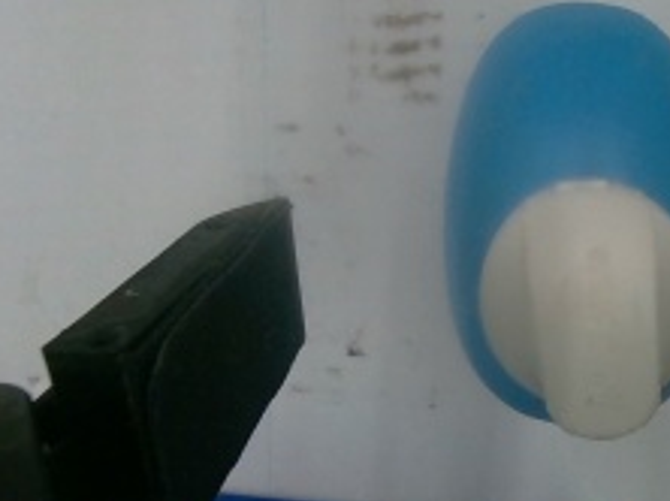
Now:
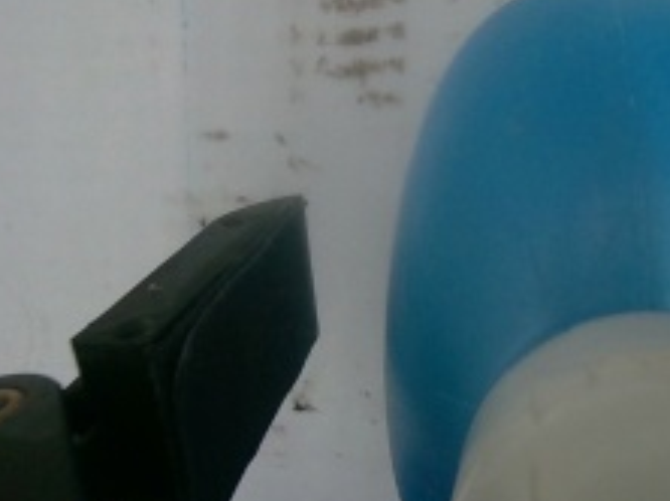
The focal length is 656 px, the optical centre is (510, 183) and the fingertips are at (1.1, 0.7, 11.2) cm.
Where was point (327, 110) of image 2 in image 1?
[379, 106]
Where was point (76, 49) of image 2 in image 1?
[179, 59]
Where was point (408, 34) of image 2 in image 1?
[444, 45]
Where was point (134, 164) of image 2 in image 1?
[222, 151]
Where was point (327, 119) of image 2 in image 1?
[379, 114]
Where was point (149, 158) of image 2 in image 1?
[235, 146]
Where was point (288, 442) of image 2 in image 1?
[343, 382]
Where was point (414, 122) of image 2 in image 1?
[450, 115]
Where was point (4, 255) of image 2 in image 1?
[117, 225]
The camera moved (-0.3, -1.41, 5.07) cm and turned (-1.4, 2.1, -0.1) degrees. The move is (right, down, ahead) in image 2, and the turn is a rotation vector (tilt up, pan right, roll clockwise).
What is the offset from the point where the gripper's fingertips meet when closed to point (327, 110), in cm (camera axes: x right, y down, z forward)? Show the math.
In image 1: (379, 106)
Lens distortion: small
Without the rotation = (379, 106) rotated by (1.4, -2.1, 0.1) degrees = (353, 89)
Shift in x = 353 - 327 = 26 px
Pixels from centre = 353 - 510 = -157 px
Depth = (focal length × move right - pixels from centre × move ahead) / shift = (656 × (-0.3) - (-157) × 5.07) / 26 = (-196.8 - (-795.99)) / 26 = 599.19 / 26 = 23.0 cm
Right of the camera = (x - centre x) × depth / focal length = (327 - 510) × 23.0 / 656 = -6.4 cm
Down from the camera = (y - centre y) × depth / focal length = (110 - 183) × 23.0 / 656 = -2.6 cm
Offset = (right, down, depth) - fingertips = (-6.4, -2.6, 23.0) - (1.1, 0.7, 11.2) = (-7.5, -3.3, 11.8) cm
Would the fingertips close on that exact spot? no
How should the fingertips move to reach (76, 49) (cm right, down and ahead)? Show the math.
In image 1: (179, 59)
Lens distortion: small
Without the rotation = (179, 59) rotated by (1.4, -2.1, 0.1) degrees = (147, 39)
Shift in x = 147 - 76 = 71 px
Pixels from centre = 147 - 510 = -363 px
Depth = (focal length × move right - pixels from centre × move ahead) / shift = (656 × (-0.3) - (-363) × 5.07) / 71 = (-196.8 - (-1840.41)) / 71 = 1643.61 / 71 = 23.1 cm
Right of the camera = (x - centre x) × depth / focal length = (76 - 510) × 23.1 / 656 = -15.3 cm
Down from the camera = (y - centre y) × depth / focal length = (49 - 183) × 23.1 / 656 = -4.7 cm
Offset = (right, down, depth) - fingertips = (-15.3, -4.7, 23.1) - (1.1, 0.7, 11.2) = (-16.4, -5.4, 11.9) cm
Would the fingertips close on that exact spot? no
